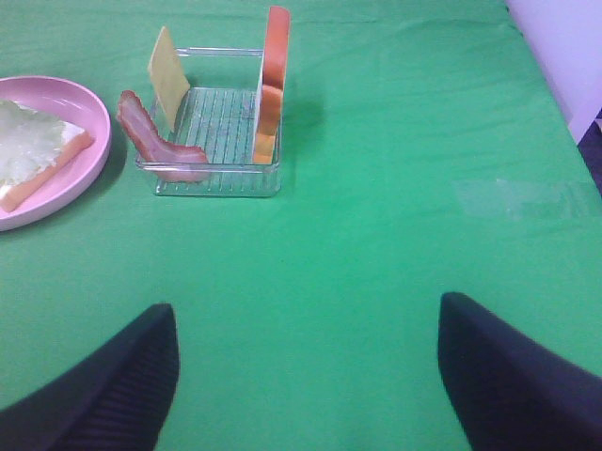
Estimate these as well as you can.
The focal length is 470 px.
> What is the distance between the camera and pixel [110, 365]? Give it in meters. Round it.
0.09
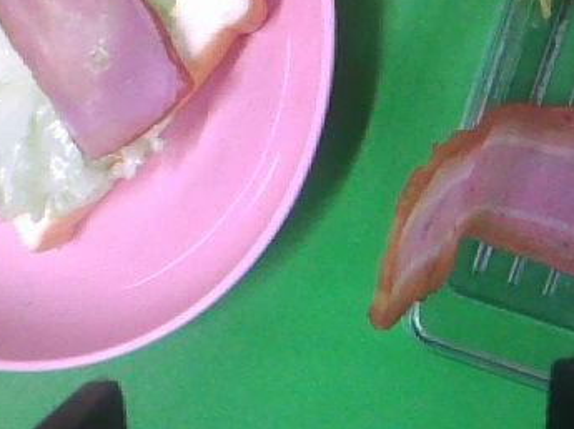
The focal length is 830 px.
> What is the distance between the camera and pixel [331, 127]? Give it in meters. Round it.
0.27
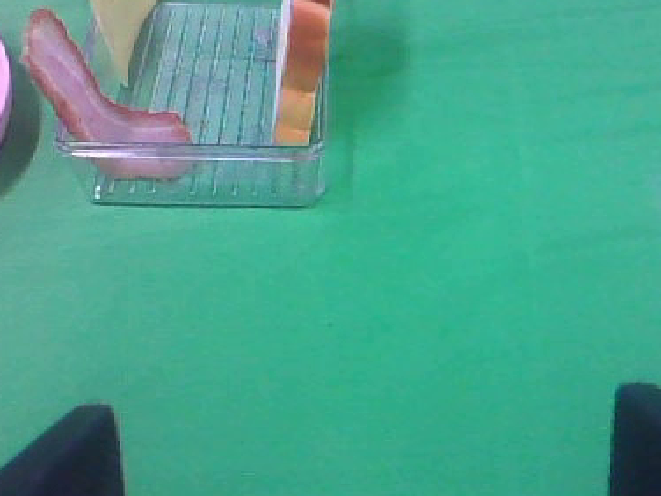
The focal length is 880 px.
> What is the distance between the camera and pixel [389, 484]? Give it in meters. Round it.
0.37
